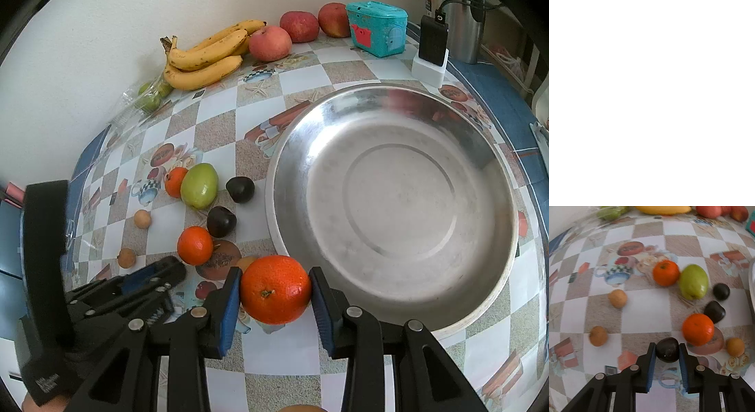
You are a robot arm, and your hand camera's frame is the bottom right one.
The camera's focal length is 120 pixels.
1. Where along the depth axis is the point at (728, 313), counting from the camera? Round it. Reply in plain English.
5in.
2. Estimate the true distance between the point at (610, 365) and the dark fruit @ (667, 349). Round it. Reply in plain English.
Roughly 3in in a straight line.
3. please estimate depth for the point at (578, 301)
Round it. Reply in plain English.
Estimated at 7in.
